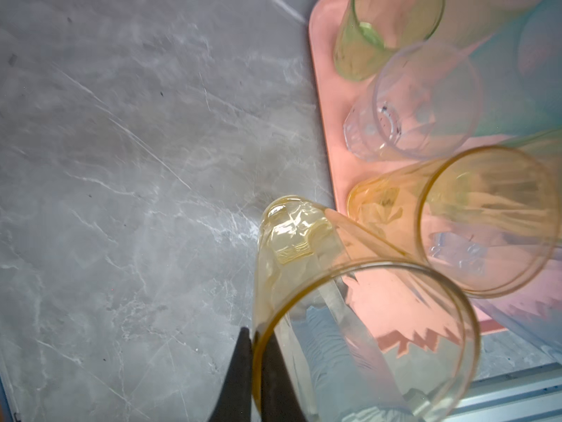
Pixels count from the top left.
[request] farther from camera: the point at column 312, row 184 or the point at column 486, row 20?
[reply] the point at column 312, row 184
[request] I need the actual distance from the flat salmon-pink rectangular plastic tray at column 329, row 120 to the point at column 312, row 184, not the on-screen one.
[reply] 0.070 m
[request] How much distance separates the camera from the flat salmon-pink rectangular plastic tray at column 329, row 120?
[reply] 0.274 m
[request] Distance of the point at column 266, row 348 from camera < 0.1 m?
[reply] yes
